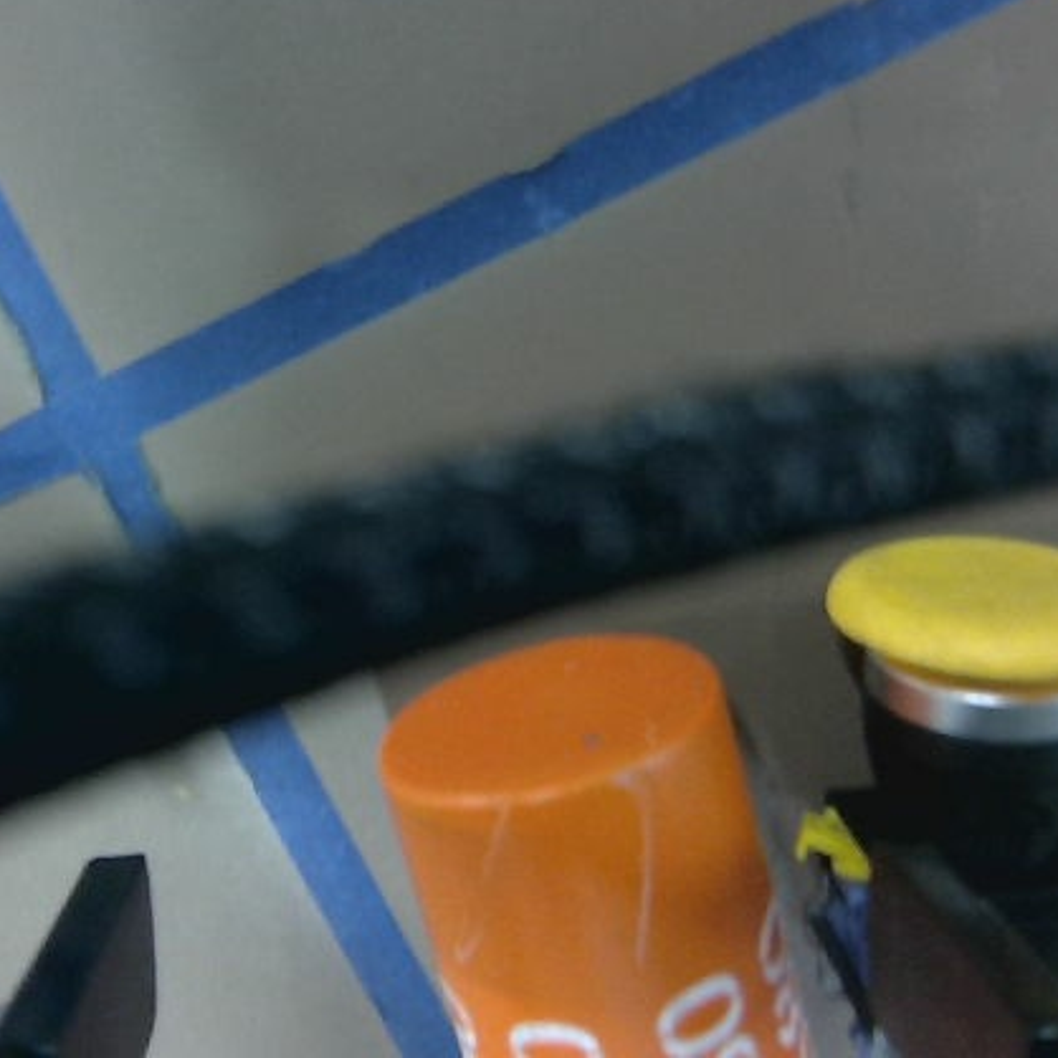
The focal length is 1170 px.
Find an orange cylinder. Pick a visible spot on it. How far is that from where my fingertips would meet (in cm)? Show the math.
Where the fingertips would meet: pixel (500, 876), depth ≈ 16.0 cm
Orange cylinder: pixel (568, 793), depth ≈ 13.5 cm
Forward = object depth - fingertip depth = 13.5 - 16.0 = -2.5 cm
Right of the fingertips ≈ 0.6 cm
Down from the fingertips ≈ -1.9 cm
Distance = sqrt(forward^2 + right^2 + down^2) = sqrt((-2.5)^2 + 0.6^2 + (-1.9)^2) = 3.2 cm
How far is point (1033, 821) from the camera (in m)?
0.15
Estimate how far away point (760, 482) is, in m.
0.17
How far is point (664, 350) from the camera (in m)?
0.17
